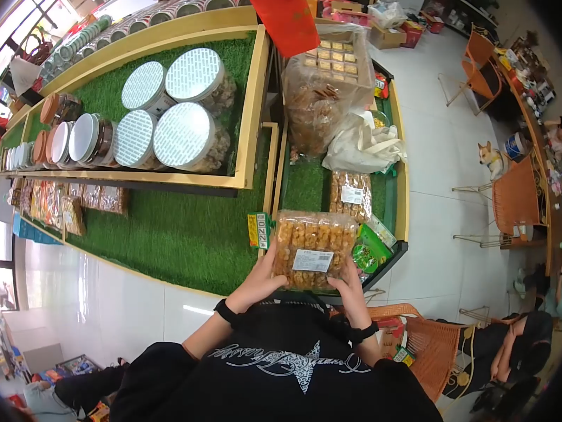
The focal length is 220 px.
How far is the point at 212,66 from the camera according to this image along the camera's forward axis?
25.4cm

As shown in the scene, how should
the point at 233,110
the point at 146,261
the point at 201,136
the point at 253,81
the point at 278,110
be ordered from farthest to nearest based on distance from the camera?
the point at 146,261
the point at 278,110
the point at 233,110
the point at 253,81
the point at 201,136

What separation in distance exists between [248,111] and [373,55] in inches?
94.32

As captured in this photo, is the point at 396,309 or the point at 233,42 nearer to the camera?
the point at 233,42

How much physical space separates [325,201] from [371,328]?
0.54m

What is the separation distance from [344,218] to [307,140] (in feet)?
1.29

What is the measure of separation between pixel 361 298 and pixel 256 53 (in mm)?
492

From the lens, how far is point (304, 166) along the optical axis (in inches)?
33.27

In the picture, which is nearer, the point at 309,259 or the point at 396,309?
the point at 309,259

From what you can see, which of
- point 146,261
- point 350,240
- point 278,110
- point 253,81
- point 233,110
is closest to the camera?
point 253,81

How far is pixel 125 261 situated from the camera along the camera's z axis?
29.48 inches

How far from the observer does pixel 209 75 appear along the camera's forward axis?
257mm

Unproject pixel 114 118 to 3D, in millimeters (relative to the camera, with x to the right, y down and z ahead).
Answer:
(-410, -229, 377)

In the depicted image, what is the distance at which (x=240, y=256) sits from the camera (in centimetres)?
73.9

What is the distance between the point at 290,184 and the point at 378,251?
0.42m

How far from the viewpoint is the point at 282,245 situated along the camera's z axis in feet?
1.45

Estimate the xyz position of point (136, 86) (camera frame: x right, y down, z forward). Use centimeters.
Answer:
(-25.2, -21.8, 26.7)

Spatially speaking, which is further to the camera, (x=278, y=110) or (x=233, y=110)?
(x=278, y=110)

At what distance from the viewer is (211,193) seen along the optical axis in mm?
371

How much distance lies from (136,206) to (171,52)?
0.68 m

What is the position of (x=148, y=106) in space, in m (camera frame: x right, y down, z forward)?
(-0.221, -0.176, 0.282)

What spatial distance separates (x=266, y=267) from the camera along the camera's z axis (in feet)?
1.30

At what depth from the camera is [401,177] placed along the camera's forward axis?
78.5 cm
